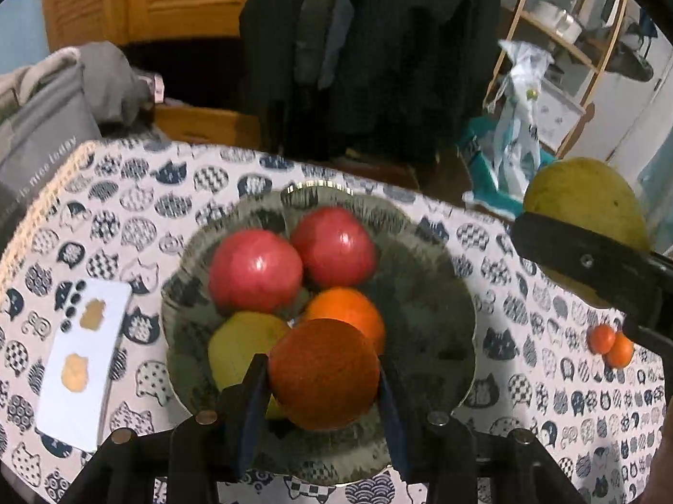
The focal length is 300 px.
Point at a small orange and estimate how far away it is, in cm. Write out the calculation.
Pixel: (345, 304)
Opposite edges: (315, 297), (385, 331)
Span in pixels = √((385 - 315)² + (331 - 297)²) = 78 px
Real span ≈ 5.8 cm
Depth = focal length · real span / span in pixels = 300 · 5.8 / 78 = 22.3 cm
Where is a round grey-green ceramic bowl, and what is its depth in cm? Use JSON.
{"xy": [425, 304], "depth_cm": 26.3}
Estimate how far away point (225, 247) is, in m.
0.205
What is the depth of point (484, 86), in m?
0.393
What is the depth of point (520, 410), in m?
0.213
